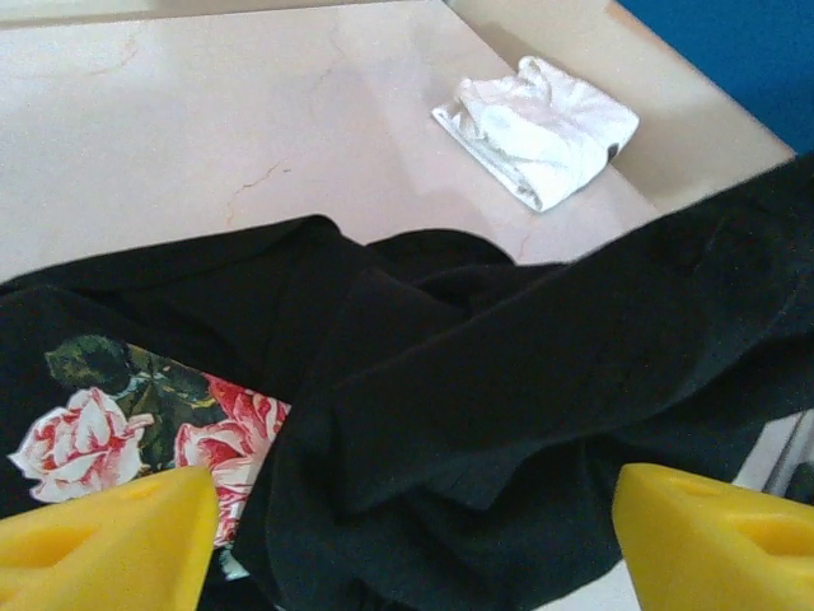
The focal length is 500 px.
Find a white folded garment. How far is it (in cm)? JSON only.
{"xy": [541, 122], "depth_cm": 53.0}
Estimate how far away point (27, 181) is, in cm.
35.5
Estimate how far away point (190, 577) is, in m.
0.09
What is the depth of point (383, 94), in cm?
55.7
